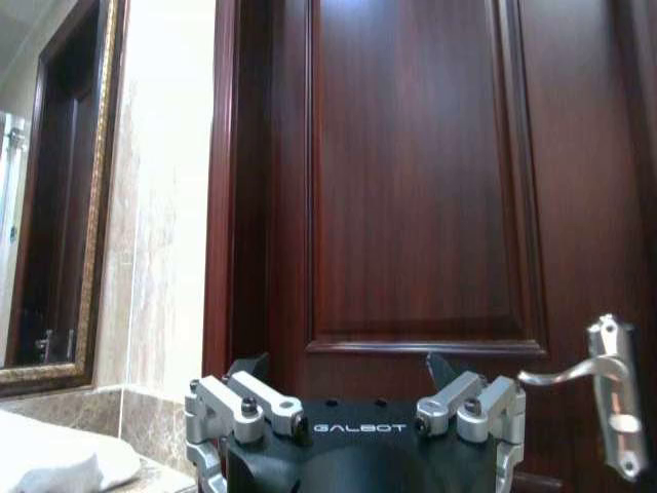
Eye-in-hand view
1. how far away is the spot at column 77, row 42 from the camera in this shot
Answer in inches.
around 61.7 inches
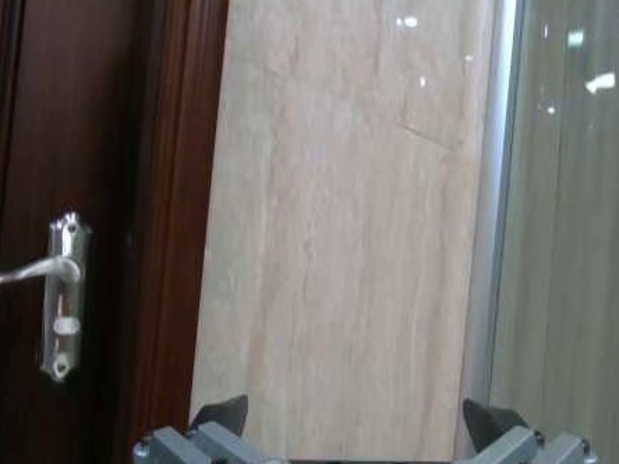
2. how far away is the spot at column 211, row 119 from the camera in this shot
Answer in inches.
around 20.8 inches
